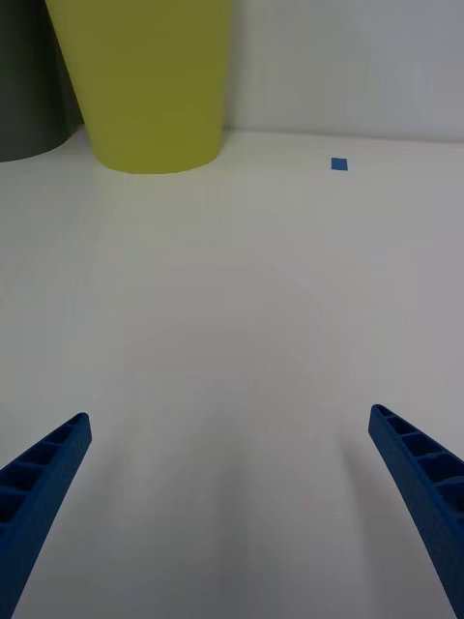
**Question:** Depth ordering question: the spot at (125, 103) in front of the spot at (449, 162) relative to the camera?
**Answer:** yes

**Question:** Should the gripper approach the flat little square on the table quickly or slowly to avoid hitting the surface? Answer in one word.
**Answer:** Slowly

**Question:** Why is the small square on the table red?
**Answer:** It's blue, not red.

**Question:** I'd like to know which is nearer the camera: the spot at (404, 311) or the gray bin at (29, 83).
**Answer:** That would be the spot at (404, 311).

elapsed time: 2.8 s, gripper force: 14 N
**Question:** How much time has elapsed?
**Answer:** The elapsed time is 2.8 s.

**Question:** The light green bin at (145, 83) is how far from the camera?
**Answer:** Somewhere near 36.1 cm.

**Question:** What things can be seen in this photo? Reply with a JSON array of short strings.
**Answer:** ["yellow-green container", "dark gray container", "small blue square", "white surface", "blue gripper fingers"]

